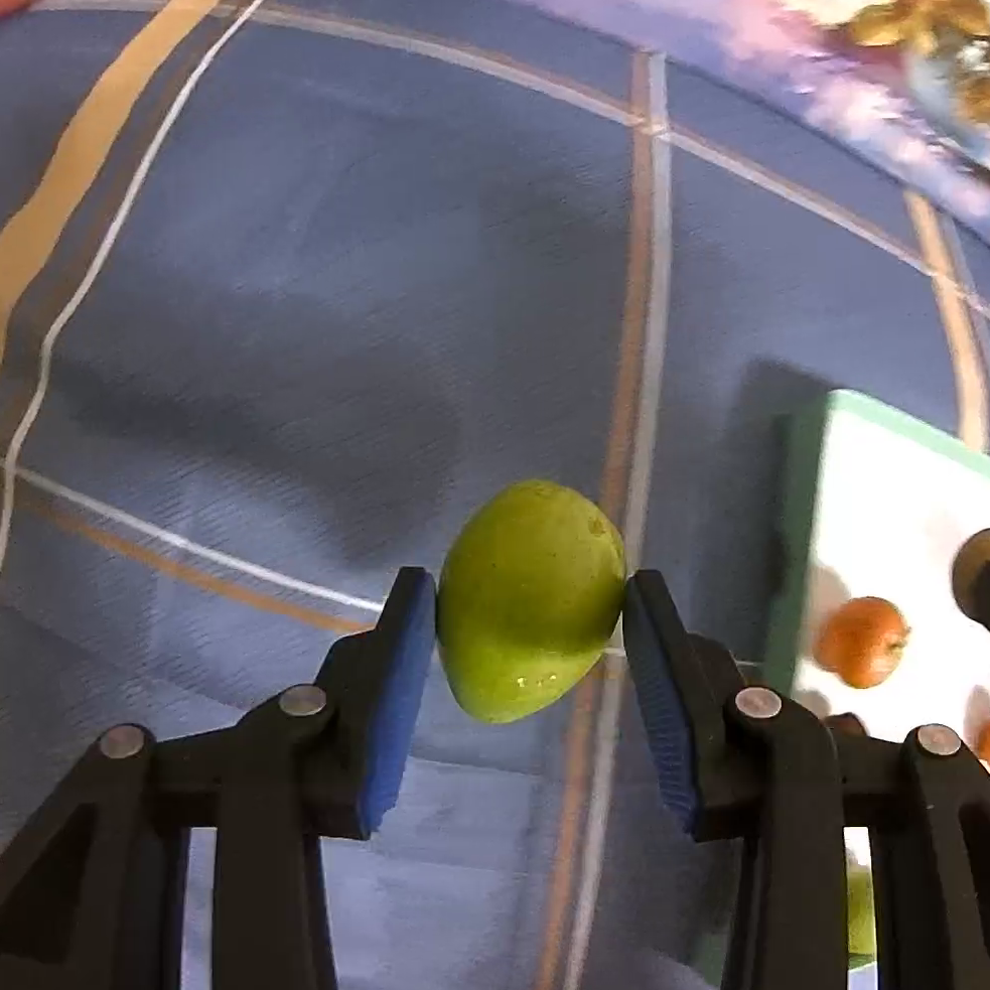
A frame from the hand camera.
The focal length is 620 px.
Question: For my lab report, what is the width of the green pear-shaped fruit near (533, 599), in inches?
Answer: 1.5

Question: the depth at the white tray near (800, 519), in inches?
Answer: 7.8

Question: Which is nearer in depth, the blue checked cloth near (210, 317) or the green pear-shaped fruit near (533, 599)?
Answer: green pear-shaped fruit

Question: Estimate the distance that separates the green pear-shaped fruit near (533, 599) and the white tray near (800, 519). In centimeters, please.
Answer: 12.8

